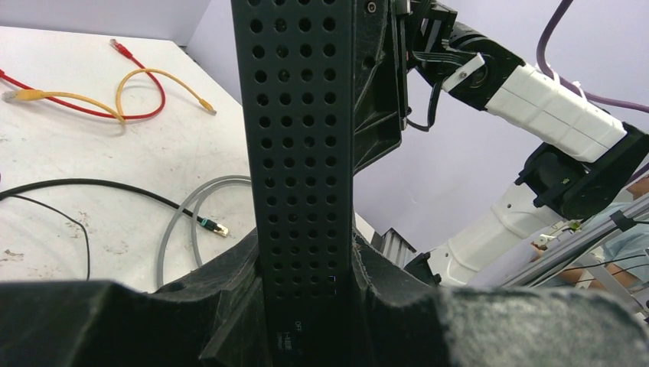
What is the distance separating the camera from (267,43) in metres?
0.07

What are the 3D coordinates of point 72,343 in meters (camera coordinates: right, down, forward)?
(-0.023, 0.015, 0.031)

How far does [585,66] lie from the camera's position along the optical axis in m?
0.69

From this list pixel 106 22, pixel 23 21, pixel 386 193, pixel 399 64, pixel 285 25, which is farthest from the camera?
pixel 386 193

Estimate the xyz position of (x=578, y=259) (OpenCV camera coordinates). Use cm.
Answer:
(58.8, 16.5, 75.0)

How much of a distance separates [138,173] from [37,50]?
267 millimetres

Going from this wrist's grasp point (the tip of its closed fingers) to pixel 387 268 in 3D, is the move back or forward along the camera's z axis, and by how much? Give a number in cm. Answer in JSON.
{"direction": "back", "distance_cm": 5.9}

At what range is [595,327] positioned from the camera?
0.03 metres

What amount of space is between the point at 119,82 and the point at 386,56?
56.2 centimetres

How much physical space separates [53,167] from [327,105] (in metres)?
0.46

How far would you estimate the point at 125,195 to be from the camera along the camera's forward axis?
43.8cm

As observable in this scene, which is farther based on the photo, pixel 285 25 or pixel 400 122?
pixel 400 122

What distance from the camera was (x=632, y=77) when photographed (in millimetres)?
679

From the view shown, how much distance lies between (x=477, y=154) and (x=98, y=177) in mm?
731

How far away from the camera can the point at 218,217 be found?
1.712ft

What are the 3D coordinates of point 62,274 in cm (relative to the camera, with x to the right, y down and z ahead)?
(-26.3, 8.7, 33.0)

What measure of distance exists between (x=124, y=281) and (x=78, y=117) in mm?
272

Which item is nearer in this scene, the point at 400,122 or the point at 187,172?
the point at 400,122

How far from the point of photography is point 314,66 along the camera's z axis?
0.07 m

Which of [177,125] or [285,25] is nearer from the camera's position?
[285,25]

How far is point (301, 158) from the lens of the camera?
0.261 feet

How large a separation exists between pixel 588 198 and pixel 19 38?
2.735 ft

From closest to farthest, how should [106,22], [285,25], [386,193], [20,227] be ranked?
[285,25] < [20,227] < [106,22] < [386,193]

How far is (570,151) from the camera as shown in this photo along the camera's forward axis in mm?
379

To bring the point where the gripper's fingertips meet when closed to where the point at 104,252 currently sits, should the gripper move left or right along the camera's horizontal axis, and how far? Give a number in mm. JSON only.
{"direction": "left", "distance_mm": 242}

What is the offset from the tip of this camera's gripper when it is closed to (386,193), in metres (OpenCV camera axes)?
(0.171, -0.003, 0.707)

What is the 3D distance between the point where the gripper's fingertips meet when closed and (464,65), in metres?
0.22
